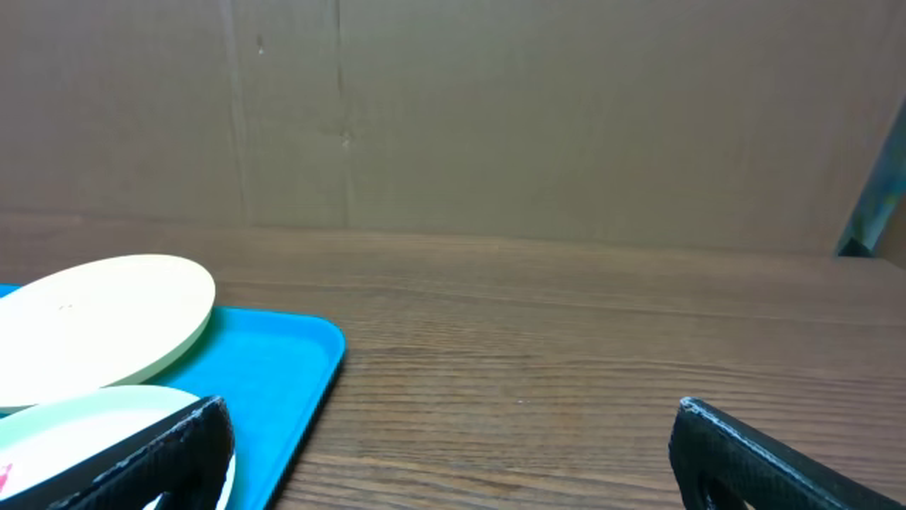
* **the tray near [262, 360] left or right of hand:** left
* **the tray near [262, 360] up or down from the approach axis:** down
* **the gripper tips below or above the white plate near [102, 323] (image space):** below
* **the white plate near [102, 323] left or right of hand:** left
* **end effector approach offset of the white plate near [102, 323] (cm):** 27
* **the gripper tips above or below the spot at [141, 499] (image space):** above
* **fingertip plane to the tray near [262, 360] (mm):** 233
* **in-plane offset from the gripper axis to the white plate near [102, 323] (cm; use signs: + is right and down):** [-31, 15]
